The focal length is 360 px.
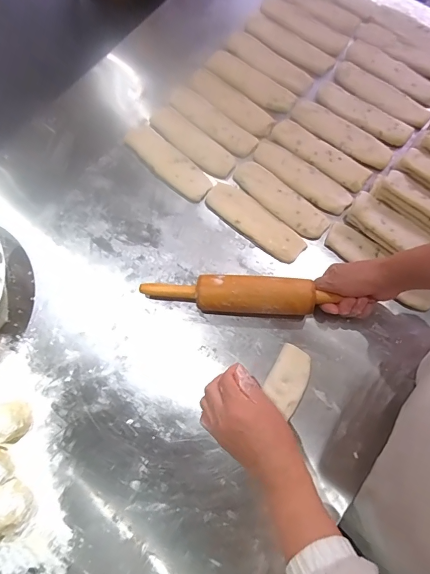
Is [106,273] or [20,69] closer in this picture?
[106,273]

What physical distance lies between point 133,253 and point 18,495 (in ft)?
1.21

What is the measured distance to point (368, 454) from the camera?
491 millimetres

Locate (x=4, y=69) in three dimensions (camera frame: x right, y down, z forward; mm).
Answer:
(-1247, -1288, 2118)

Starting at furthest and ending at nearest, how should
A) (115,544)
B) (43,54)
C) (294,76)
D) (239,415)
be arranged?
(43,54) → (294,76) → (115,544) → (239,415)

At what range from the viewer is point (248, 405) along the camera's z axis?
406 mm

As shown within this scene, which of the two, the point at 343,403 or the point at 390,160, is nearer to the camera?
the point at 343,403

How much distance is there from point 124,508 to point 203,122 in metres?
0.63

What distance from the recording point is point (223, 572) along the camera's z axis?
455mm

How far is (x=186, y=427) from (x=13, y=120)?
8.356 ft

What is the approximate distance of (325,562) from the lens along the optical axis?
31.0cm

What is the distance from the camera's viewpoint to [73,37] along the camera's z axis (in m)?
1.99

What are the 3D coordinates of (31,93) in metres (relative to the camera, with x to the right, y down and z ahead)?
(-1.145, -1.208, 2.227)

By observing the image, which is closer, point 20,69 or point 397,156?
point 397,156

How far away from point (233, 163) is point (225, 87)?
16.7 cm

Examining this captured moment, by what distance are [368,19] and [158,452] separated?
876 mm

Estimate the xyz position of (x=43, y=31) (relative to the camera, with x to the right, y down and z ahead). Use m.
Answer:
(-0.954, -1.418, 1.986)

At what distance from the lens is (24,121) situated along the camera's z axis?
231.9cm

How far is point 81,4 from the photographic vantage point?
1.84m

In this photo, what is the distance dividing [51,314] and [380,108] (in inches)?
26.39

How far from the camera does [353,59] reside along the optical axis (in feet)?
2.24

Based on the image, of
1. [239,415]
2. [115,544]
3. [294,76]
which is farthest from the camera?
[294,76]

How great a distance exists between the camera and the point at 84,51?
204.8 cm
